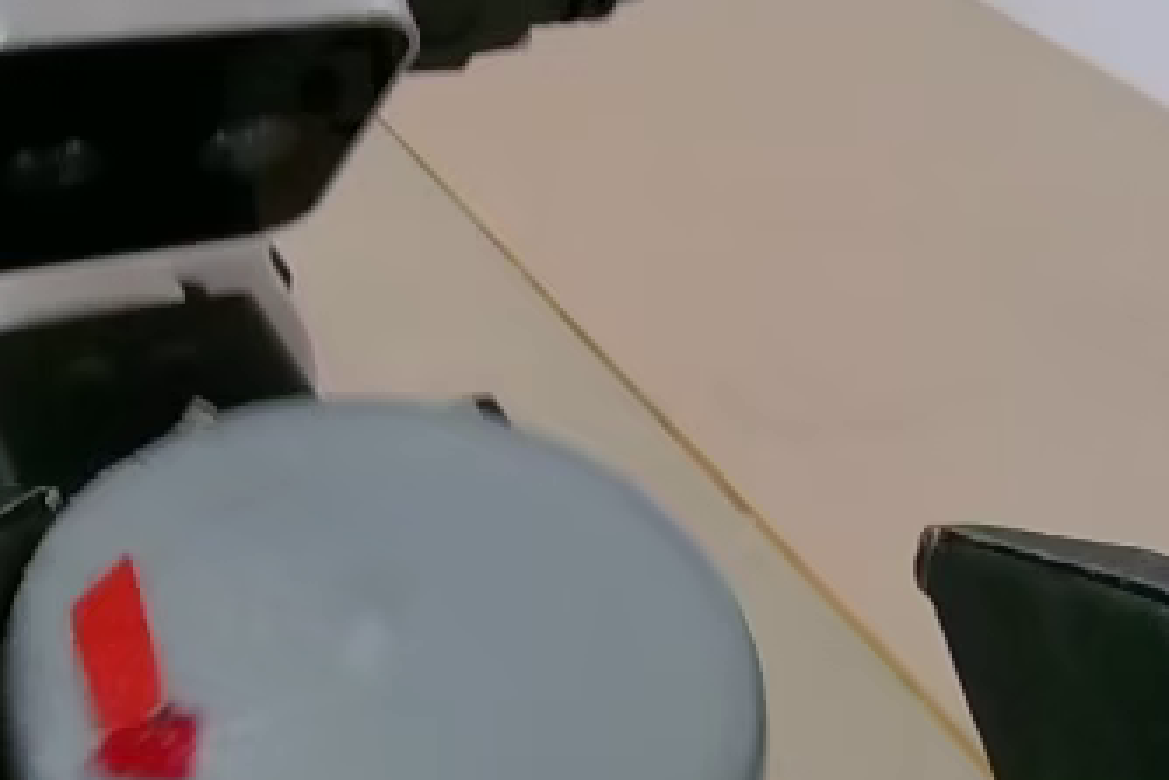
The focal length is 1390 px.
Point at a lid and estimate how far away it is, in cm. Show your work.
Location: (390, 683)
Opposite edges: (10, 682), (762, 710)
Apparent size = √((762 - 10)² + (710 - 682)²) = 753 px
Actual size ≈ 4.5 cm
Distance = focal length × actual size / apparent size = 1390 × 4.5 / 753 = 8.3 cm
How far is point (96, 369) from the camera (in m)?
0.139
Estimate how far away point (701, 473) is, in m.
0.414
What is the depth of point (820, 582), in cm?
38.2
